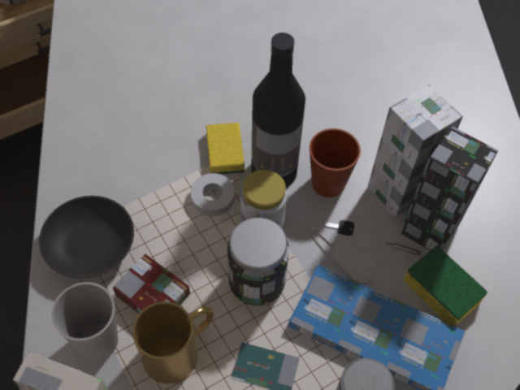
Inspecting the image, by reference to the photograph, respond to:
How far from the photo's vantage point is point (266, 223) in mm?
978

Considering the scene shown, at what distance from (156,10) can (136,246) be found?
50.4 centimetres

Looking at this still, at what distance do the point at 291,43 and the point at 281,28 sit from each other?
0.443m

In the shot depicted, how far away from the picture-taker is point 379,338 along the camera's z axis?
1003mm

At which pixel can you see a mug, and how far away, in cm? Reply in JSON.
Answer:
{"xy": [167, 338], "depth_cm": 101.4}

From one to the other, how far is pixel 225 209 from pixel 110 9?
19.71 inches

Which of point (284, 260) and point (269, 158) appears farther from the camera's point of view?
point (269, 158)

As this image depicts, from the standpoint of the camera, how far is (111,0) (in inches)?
54.00

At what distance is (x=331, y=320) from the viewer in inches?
39.99

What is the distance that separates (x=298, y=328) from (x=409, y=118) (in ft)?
1.092

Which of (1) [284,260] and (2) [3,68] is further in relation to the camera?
(2) [3,68]

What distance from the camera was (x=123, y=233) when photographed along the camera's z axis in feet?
3.582

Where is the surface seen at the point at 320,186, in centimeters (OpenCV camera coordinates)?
(9.5, -1.3, 112.2)

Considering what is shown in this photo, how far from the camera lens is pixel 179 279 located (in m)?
1.067

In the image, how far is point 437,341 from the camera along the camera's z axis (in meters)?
1.002

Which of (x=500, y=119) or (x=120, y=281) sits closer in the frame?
(x=120, y=281)

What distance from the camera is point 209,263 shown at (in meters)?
1.082

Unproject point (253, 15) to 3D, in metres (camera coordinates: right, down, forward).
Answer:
(-0.012, -0.340, 1.358)
